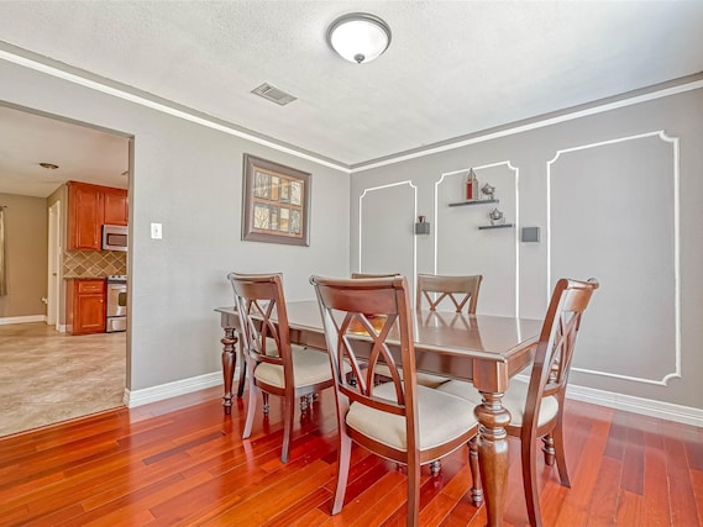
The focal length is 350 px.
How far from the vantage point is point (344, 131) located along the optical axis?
3.25 m

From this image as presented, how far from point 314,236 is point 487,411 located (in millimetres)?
2968

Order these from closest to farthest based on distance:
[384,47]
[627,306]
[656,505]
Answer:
[656,505], [384,47], [627,306]

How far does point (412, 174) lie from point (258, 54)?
2040 mm

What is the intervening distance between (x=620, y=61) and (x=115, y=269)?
680cm

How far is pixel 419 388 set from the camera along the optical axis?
5.11 ft

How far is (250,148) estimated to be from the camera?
3.25 meters

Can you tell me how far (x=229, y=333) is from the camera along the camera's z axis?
95.0 inches

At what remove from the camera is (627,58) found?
2050mm

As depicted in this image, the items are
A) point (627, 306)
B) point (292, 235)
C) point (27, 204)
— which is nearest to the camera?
point (627, 306)

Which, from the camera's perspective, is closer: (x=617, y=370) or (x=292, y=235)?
(x=617, y=370)

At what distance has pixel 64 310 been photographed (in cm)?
533

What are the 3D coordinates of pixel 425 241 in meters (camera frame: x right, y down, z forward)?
(0.77, -0.23, 3.57)

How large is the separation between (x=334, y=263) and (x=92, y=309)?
12.9 feet

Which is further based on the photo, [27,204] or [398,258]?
[27,204]

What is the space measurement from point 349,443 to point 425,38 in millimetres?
2070

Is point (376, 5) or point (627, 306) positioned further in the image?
point (627, 306)

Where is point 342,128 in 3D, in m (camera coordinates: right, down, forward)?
(-0.08, -1.24, 3.20)

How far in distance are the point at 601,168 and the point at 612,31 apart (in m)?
1.01

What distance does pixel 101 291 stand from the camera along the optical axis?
540 centimetres

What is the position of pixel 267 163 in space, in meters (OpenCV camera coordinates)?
(-0.81, -0.97, 3.40)

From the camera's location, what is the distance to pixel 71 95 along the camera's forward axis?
225 centimetres

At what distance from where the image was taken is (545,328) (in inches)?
48.3
